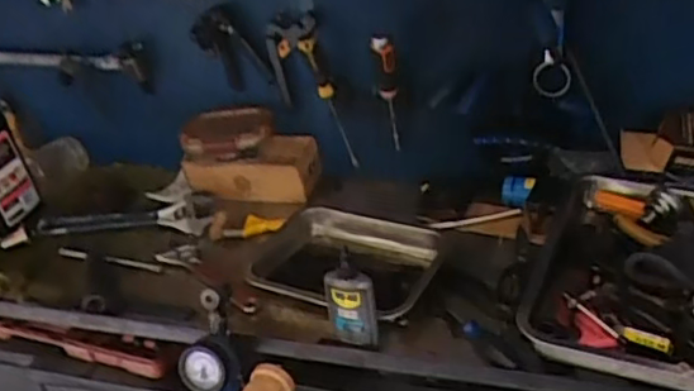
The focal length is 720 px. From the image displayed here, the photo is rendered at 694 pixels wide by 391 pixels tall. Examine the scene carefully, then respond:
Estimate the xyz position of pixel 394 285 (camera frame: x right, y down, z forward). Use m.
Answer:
(0.085, 0.160, 1.283)

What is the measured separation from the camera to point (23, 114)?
1374mm

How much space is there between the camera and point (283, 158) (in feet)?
3.901

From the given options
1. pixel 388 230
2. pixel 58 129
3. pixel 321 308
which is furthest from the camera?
pixel 58 129

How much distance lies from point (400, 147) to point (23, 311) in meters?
0.607

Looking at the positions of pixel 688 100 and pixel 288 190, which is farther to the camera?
pixel 288 190

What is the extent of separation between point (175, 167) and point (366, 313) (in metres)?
0.679

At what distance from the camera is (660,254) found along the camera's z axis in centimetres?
77.9

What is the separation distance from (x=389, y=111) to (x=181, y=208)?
369mm

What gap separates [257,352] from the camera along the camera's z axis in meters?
0.890

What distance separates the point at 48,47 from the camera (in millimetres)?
1307

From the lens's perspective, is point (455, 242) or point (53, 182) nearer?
point (455, 242)

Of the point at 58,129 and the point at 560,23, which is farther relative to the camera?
the point at 58,129

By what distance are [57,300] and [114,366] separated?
12.3 centimetres

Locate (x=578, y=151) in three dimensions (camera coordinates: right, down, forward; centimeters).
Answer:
(34.5, -6.6, 106.1)

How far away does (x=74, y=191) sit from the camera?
4.470 ft

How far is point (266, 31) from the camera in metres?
1.142

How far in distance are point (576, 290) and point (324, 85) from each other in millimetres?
532

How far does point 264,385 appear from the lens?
57.5cm

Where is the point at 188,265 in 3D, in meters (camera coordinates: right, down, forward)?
(-0.234, 0.103, 1.080)

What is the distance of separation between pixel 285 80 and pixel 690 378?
2.480 feet

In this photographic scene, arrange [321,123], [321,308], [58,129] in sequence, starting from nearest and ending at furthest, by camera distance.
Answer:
[321,308], [321,123], [58,129]

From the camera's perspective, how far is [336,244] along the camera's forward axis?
3.587 ft
